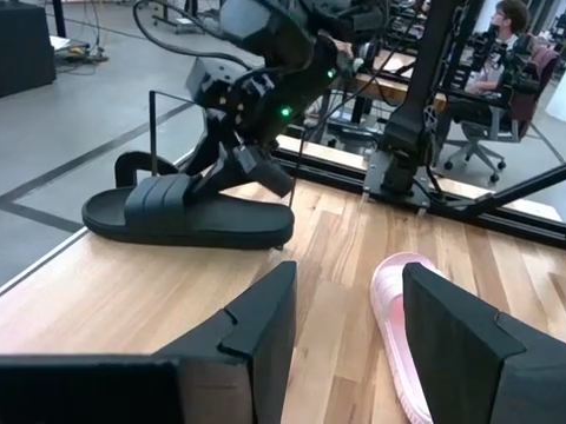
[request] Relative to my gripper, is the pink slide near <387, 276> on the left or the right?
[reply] right
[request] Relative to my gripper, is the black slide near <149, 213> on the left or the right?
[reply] left
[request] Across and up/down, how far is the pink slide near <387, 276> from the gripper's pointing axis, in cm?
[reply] 7.7 cm to the right, 19.5 cm down
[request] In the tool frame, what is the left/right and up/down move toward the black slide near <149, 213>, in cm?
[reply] 20.9 cm to the left, 9.3 cm down
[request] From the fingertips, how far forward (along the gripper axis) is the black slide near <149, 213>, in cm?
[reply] 31.6 cm
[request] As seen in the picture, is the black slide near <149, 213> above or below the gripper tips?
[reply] above
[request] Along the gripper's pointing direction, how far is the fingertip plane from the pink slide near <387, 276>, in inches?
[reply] 14.0 in
